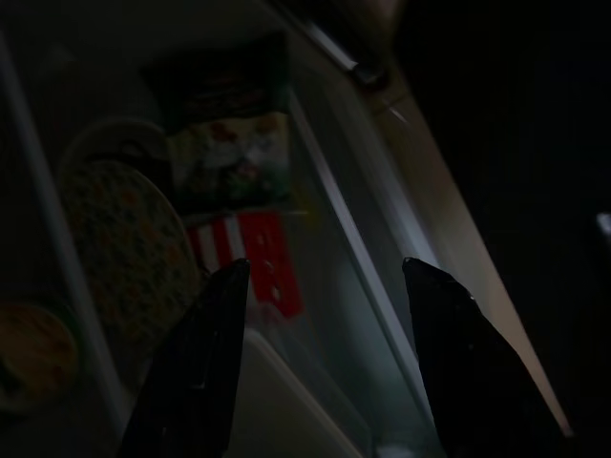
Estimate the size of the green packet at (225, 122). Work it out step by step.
True size ≈ 15.4 cm
Endpoints: (212, 49), (241, 207)
Size in the image = sqrt((241 - 212)^2 + (207 - 49)^2) = 161 px
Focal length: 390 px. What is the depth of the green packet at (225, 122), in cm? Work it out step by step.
Depth = focal length * true size / size in the image = 390 * 15.4 / 161 = 37.3 cm
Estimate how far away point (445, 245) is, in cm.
63.0
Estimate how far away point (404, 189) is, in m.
0.62
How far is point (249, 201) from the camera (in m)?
0.36
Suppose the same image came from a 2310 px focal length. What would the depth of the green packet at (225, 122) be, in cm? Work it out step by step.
Depth = focal length * true size / size in the image = 2310 * 15.4 / 161 = 221.0 cm
